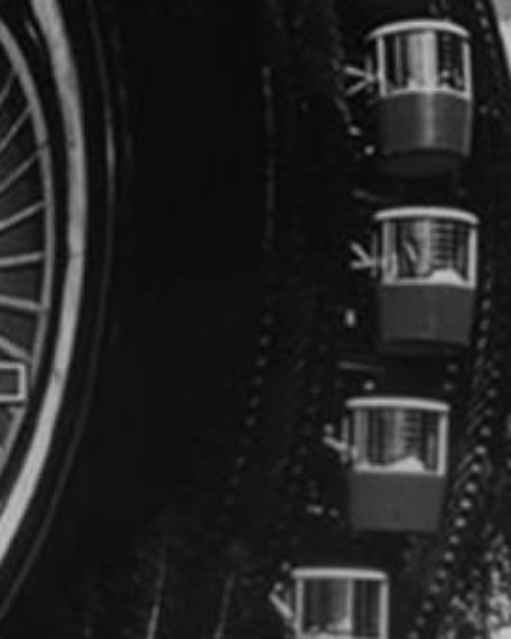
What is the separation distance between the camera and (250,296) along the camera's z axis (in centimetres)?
4105

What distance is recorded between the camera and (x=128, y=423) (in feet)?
135

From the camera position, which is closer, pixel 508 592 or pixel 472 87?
pixel 472 87

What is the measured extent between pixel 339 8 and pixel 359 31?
23.4 inches

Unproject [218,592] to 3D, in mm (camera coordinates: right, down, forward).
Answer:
(-595, 4445, 41740)

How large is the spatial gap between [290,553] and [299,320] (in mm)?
4415

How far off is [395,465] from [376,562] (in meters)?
2.57

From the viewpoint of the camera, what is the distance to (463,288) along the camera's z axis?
43698mm

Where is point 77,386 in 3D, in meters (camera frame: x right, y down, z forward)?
(-2.89, 1.09, 41.71)

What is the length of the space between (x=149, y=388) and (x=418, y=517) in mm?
5302

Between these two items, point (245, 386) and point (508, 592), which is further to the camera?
point (508, 592)

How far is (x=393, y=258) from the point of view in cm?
4349

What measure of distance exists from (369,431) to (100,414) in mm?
4707

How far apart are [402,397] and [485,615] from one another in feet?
93.4

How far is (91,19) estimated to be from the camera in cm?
4242

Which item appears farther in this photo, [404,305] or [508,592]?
[508,592]

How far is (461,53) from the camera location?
145ft

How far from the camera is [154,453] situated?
41.3 m

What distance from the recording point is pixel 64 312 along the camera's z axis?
43.1 metres

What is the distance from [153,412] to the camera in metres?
41.2

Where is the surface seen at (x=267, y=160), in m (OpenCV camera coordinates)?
(0.19, -2.53, 41.05)
